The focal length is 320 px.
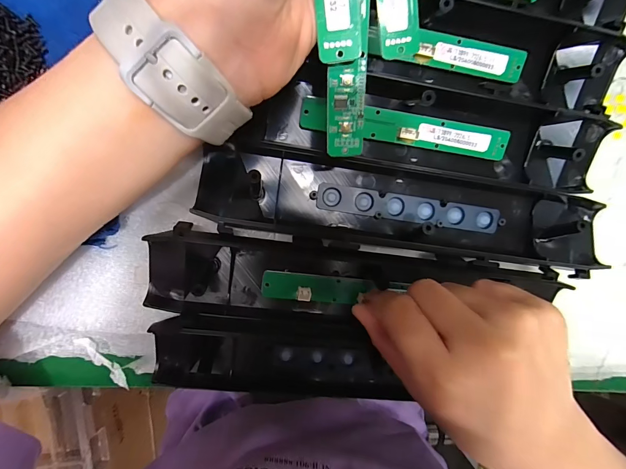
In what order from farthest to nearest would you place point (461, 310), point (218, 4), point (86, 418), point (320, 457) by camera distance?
1. point (86, 418)
2. point (320, 457)
3. point (461, 310)
4. point (218, 4)

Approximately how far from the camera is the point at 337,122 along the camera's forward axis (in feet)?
0.547

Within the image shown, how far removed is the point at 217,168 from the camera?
0.666 ft

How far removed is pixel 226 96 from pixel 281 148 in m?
0.095

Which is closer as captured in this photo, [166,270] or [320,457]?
[166,270]

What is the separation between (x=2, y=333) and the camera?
20.7cm

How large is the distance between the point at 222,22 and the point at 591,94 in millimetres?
254

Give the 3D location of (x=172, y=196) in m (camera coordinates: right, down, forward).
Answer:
(-0.090, -0.024, 0.207)

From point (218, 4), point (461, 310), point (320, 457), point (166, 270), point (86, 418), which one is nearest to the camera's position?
point (218, 4)

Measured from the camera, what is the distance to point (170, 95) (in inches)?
4.24

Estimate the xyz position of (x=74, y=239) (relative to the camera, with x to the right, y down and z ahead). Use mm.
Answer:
(-112, 2, 152)

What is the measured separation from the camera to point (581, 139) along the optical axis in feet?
0.727

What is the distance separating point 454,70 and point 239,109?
0.524 feet

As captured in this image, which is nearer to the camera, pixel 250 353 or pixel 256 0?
pixel 256 0

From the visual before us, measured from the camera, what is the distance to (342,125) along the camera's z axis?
0.550 ft

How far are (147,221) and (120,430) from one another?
23.88 inches

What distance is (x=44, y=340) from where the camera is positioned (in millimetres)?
206

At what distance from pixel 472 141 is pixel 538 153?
5.7 centimetres

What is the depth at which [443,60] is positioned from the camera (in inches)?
8.21

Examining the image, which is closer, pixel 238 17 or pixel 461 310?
pixel 238 17

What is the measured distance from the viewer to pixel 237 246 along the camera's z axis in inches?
8.21

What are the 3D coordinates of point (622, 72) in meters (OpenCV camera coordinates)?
(0.222, -0.116, 0.233)

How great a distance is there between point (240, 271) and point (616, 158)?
0.284 m
